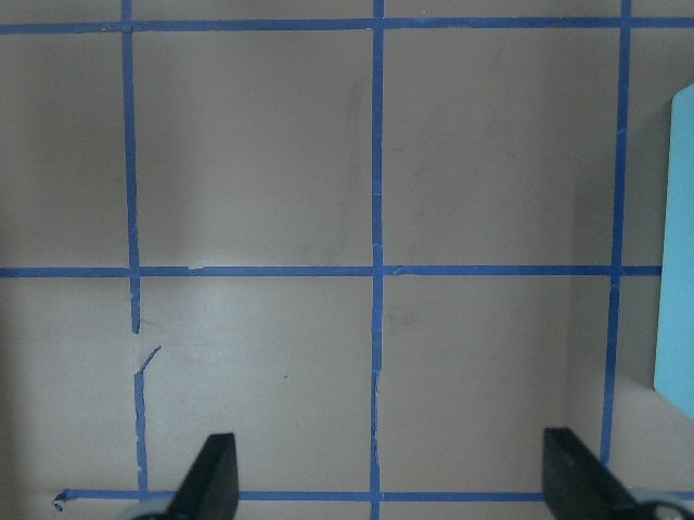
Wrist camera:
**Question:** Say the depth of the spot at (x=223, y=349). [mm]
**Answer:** 520 mm

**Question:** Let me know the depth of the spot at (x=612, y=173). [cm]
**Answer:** 49.6 cm

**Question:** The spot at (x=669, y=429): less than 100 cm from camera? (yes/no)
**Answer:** yes

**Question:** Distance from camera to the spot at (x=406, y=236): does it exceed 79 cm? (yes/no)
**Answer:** no

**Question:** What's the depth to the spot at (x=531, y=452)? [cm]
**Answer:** 52.6 cm

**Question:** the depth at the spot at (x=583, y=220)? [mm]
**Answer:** 501 mm

